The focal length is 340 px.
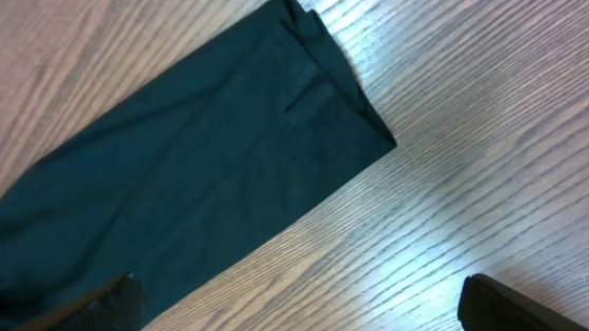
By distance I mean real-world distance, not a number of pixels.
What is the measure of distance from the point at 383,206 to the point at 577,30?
0.569ft

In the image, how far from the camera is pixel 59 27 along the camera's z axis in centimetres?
30.2

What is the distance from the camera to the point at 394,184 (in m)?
0.266

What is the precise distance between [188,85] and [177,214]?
0.116 metres

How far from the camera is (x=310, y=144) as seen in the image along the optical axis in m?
0.259

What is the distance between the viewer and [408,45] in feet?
0.788

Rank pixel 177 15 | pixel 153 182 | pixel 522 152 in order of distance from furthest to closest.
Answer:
pixel 153 182
pixel 177 15
pixel 522 152

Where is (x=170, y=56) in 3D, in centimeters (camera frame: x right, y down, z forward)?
(-10.2, -9.1, 28.4)

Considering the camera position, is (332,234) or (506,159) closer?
(506,159)

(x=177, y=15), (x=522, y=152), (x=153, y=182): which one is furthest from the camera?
(x=153, y=182)

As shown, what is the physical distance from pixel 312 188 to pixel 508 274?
16.8cm

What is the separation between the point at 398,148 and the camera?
25.9 centimetres

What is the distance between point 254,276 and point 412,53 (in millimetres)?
233

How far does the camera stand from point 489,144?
24.3cm

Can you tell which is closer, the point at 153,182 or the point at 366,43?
the point at 366,43

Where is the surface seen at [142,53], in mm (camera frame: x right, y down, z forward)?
(-128, -95, 289)

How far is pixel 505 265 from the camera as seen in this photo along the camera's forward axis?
261 mm

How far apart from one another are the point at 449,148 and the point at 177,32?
23.3 cm

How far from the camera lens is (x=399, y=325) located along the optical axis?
0.969 feet

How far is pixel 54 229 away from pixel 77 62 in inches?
6.60

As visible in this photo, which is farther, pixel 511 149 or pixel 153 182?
pixel 153 182

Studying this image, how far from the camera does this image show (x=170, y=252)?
0.323 m

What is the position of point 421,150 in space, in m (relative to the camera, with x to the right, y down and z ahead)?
(0.096, -0.011, 0.255)
